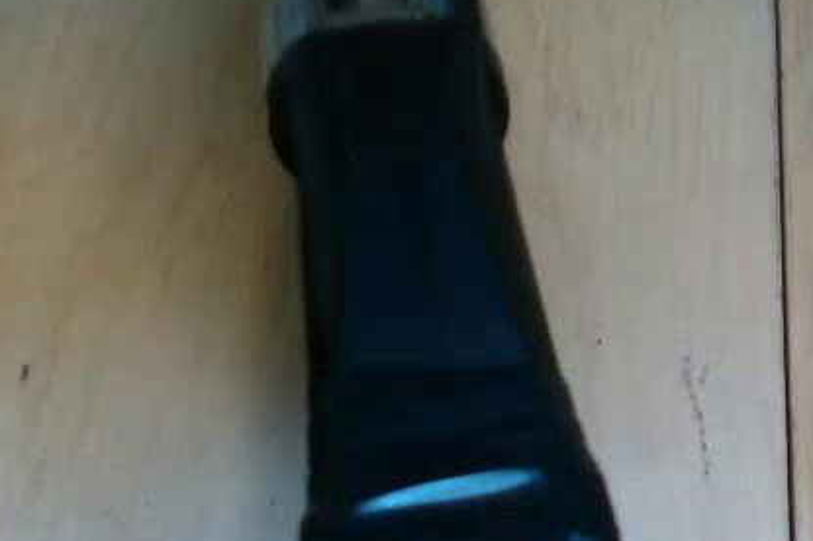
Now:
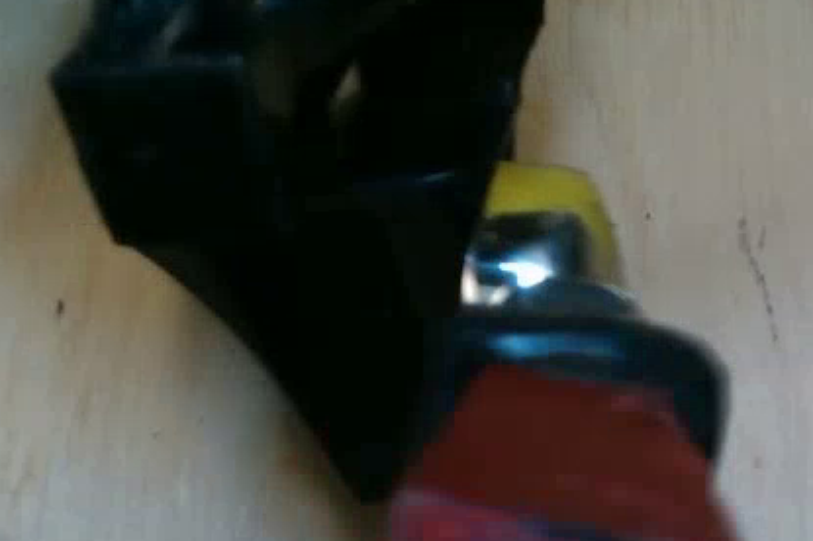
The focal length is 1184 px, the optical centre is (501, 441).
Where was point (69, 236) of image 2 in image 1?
[39, 302]
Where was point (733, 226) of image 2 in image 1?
[677, 362]
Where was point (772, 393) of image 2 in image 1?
[698, 529]
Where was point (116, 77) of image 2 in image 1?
moved
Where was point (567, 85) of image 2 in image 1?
[534, 204]
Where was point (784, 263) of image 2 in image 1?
[721, 403]
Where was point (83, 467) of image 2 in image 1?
[32, 537]
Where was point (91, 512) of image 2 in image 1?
out of view
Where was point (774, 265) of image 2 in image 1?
[712, 404]
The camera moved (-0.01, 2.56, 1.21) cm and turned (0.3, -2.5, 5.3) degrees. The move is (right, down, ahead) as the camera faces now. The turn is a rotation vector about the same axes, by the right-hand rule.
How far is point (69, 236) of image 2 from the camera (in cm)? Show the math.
Same point in image 1: (39, 302)
Lens distortion: small
Without the rotation = (39, 302) rotated by (-0.3, 2.5, -5.3) degrees = (87, 351)
Parallax in y = 351 - 236 = 115 px
Pixels from centre = 351 - 441 = -90 px
Depth = (focal length * move down - pixels from centre * move ahead) / parallax = (1184 * 2.56 - (-90) * 1.21) / 115 = (3031.04 - (-108.9)) / 115 = 3139.94 / 115 = 27.3 cm
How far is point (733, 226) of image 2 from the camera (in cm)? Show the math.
Same point in image 1: (677, 362)
Lens distortion: small
Without the rotation = (677, 362) rotated by (-0.3, 2.5, -5.3) degrees = (722, 349)
Parallax in y = 349 - 226 = 123 px
Pixels from centre = 349 - 441 = -92 px
Depth = (focal length * move down - pixels from centre * move ahead) / parallax = (1184 * 2.56 - (-92) * 1.21) / 123 = (3031.04 - (-111.32)) / 123 = 3142.36 / 123 = 25.5 cm
